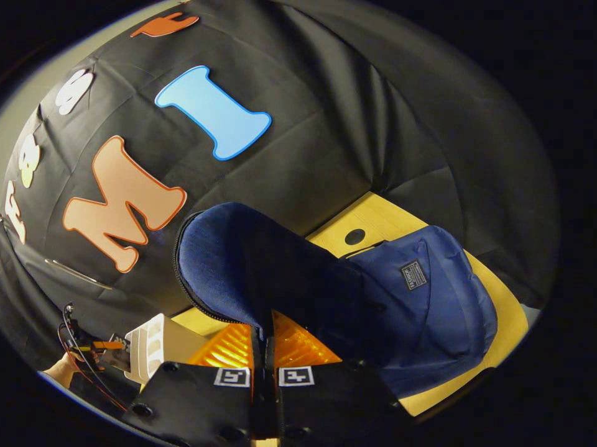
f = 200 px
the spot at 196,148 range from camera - 14.5 in.
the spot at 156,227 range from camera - 16.5 in.
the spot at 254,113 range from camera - 14.5 in.
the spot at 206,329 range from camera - 19.4 in.
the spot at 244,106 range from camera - 14.0 in.
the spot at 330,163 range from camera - 18.7 in.
